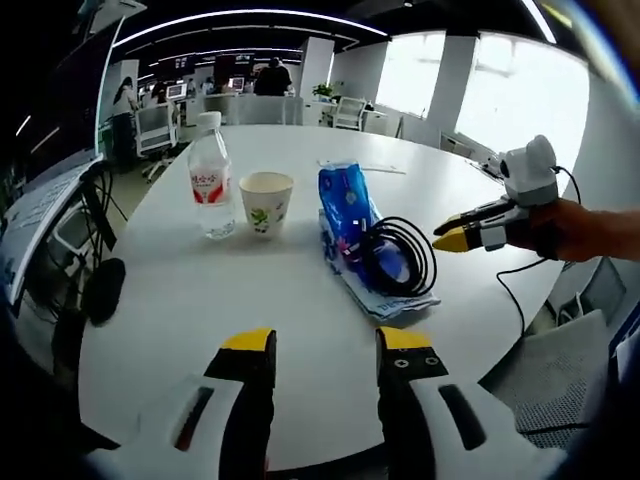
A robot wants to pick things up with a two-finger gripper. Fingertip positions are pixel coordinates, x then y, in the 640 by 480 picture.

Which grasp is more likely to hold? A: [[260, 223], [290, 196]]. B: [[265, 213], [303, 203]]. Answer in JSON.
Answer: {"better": "A", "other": "finger_hits_object"}

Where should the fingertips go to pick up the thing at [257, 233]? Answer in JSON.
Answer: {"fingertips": [[243, 218], [297, 201]]}

